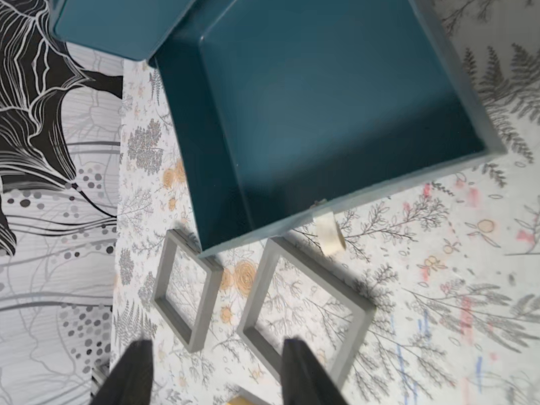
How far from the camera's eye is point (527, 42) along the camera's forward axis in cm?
23.7

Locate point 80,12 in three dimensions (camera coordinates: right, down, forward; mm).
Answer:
(-125, -117, 195)

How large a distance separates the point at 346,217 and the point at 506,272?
0.369 feet

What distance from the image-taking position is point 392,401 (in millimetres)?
296

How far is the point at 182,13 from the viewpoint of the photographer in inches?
8.73

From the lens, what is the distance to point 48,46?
0.56 metres

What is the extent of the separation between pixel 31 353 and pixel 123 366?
0.70m

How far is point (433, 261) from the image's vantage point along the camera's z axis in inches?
10.83

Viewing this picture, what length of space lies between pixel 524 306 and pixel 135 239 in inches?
20.17

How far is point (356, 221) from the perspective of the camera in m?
0.31

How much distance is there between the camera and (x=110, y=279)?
70.1 centimetres

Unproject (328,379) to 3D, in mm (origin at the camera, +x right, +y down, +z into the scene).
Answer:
(12, 37, 85)

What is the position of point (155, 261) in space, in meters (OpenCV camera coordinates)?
(-0.186, 0.087, 0.529)

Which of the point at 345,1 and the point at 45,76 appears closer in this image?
the point at 345,1

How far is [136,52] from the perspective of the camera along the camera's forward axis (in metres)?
0.24

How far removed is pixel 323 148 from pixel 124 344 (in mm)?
530

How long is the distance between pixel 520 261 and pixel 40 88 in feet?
2.32

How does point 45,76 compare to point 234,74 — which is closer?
point 234,74

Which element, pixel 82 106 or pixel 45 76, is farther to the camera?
pixel 82 106

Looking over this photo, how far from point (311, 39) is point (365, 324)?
0.21 m

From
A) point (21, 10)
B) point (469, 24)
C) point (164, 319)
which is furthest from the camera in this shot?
point (21, 10)

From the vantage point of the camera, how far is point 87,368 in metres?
0.68

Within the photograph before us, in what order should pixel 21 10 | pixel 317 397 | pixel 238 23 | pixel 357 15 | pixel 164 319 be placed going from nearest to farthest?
pixel 317 397 < pixel 357 15 < pixel 238 23 < pixel 164 319 < pixel 21 10
